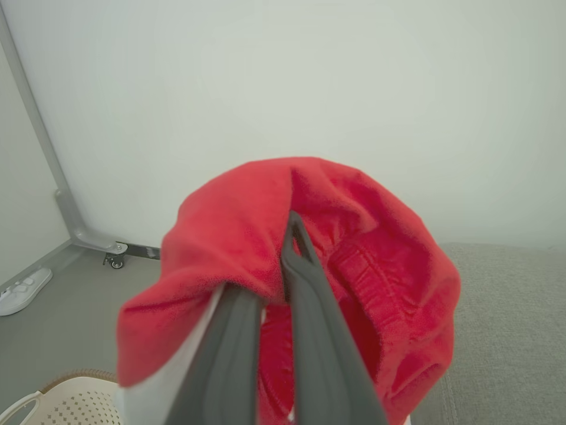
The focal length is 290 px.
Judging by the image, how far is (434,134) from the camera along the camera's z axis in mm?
550

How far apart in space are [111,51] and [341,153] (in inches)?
21.84

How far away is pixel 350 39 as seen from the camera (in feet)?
1.650

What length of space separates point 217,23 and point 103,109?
14.98 inches

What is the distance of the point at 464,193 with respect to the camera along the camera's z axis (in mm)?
596

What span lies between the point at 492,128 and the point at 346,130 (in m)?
0.248

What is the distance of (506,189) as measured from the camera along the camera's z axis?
572 mm

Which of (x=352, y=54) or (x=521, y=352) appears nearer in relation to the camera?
(x=521, y=352)

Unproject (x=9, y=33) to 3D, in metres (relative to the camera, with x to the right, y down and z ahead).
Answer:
(-0.680, -0.446, 0.641)

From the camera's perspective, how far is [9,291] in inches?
28.69

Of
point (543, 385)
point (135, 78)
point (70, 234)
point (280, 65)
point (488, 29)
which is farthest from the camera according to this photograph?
point (70, 234)

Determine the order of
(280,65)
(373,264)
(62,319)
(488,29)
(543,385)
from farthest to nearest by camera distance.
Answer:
(62,319) → (280,65) → (488,29) → (543,385) → (373,264)

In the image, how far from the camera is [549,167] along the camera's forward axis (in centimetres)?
53.1

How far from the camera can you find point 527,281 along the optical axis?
1.136ft

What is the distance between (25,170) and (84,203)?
181mm

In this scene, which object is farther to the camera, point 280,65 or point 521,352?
point 280,65

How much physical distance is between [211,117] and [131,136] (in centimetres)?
24.3

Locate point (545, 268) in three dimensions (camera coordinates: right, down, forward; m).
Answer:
(0.317, 0.068, 0.364)

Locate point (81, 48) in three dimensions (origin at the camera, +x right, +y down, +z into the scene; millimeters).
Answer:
(-463, -378, 623)

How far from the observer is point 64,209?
0.846 m

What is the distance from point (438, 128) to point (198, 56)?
48.3 cm

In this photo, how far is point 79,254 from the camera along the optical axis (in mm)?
951

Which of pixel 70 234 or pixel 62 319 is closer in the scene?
pixel 62 319
